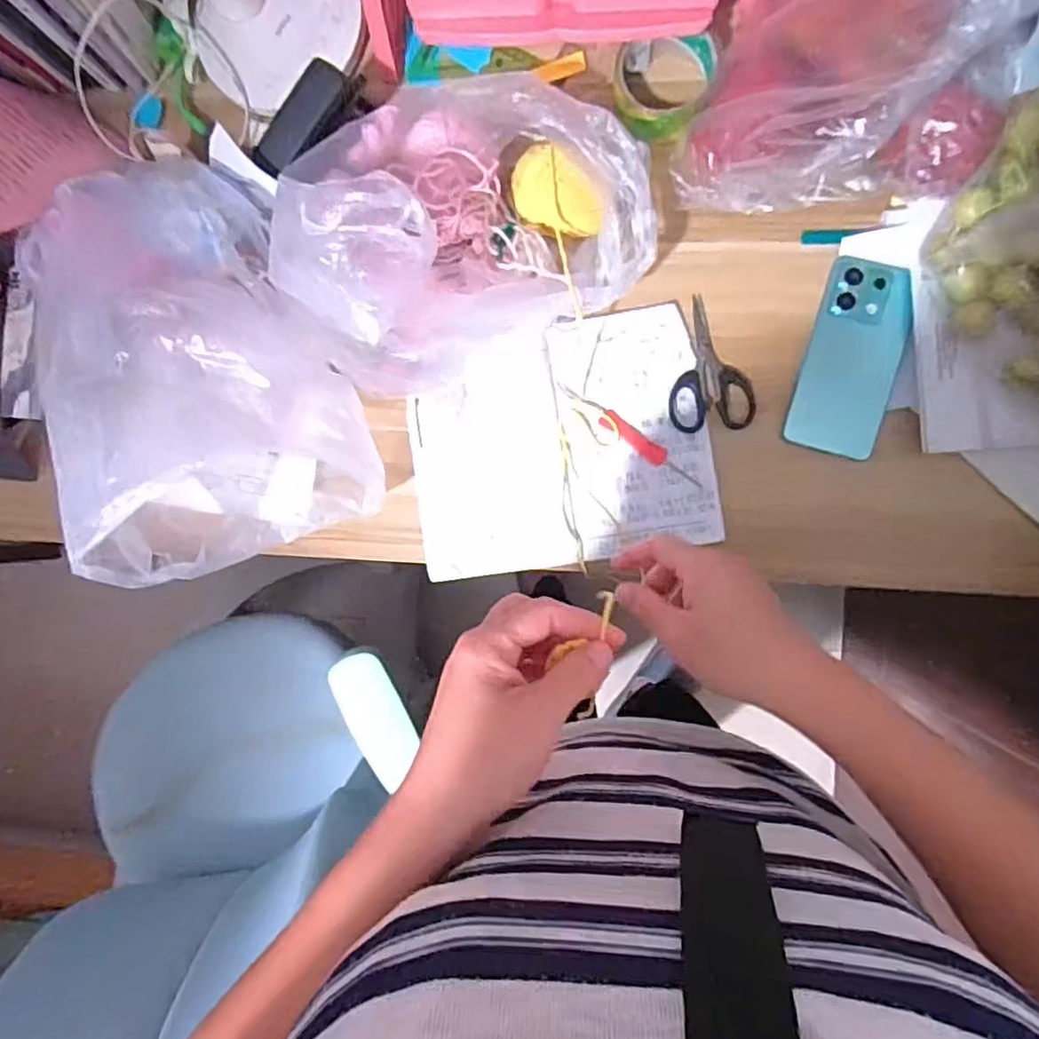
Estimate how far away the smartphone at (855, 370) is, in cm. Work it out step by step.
Edges: (879, 262), (821, 453)
True size across the view ≈ 16.7 cm
Size in the image = √((879 - 821)² + (453 - 262)²) = 200 px
Focal length ≈ 660 px
Depth = focal length × true size / size in the image = 660 × 16.7 / 200 = 55.1 cm
